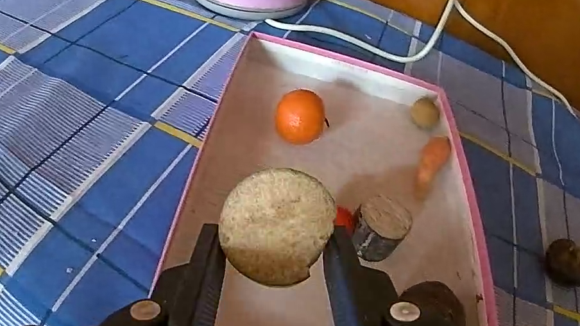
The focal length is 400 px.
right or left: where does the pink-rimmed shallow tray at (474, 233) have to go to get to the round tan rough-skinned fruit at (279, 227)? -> left
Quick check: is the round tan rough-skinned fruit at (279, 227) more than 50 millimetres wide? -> no
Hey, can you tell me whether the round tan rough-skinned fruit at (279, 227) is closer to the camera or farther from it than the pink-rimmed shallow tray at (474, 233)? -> closer
